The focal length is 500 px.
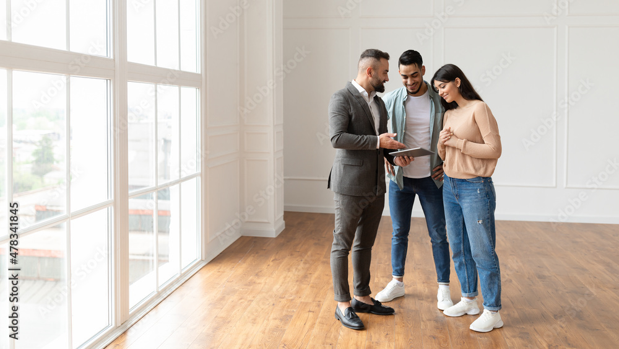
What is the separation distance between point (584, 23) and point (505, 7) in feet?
2.84

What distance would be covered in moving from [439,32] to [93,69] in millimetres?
4355

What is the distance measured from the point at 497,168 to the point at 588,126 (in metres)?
1.07

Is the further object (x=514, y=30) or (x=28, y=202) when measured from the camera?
(x=514, y=30)

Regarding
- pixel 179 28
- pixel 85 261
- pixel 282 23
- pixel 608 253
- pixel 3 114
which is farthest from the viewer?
pixel 282 23

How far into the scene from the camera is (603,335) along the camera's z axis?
2.70 meters

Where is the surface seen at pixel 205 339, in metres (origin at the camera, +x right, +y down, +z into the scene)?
(-0.55, 0.87, 2.64)

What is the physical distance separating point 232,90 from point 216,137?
619mm

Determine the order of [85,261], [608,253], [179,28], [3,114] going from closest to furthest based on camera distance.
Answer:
[3,114] → [85,261] → [179,28] → [608,253]

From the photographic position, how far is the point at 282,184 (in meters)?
5.13

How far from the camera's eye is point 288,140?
6219 mm

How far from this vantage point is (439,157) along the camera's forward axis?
2.93 meters

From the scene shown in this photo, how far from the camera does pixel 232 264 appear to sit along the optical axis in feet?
13.2

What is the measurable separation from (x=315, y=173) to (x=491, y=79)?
2.32 meters

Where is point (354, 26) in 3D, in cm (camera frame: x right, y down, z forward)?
(54, -174, 593)

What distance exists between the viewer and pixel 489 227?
8.79 feet

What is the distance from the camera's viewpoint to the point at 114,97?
2631 millimetres

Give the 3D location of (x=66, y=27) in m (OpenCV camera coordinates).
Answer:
(-1.07, -0.65, 2.22)

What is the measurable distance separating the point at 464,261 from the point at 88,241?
2034 mm

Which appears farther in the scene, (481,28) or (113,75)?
(481,28)

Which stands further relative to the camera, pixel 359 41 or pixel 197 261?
pixel 359 41

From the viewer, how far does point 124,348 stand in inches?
99.3

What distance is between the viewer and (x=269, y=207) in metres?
4.93
